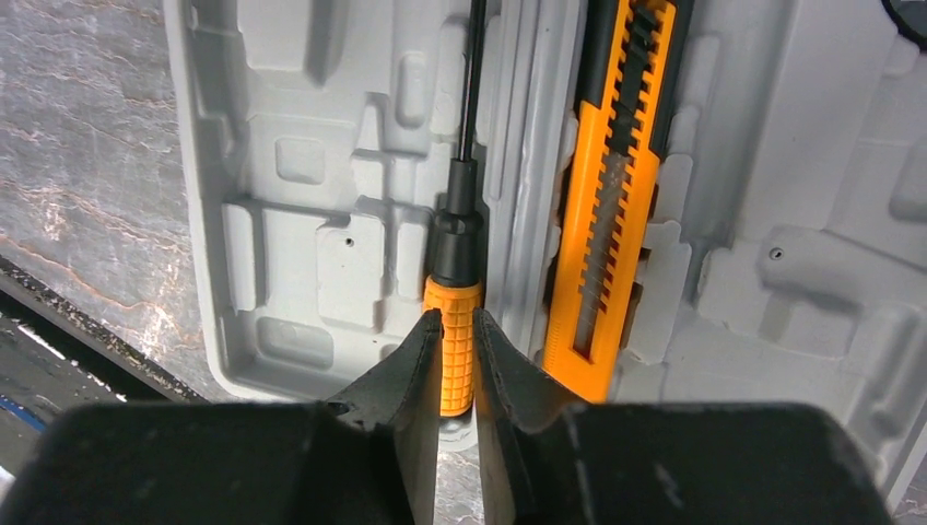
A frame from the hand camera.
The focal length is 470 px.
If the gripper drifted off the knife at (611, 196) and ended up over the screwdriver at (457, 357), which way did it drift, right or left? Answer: left
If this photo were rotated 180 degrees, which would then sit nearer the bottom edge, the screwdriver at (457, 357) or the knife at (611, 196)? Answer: the knife
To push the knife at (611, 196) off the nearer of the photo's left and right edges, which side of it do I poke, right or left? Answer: left
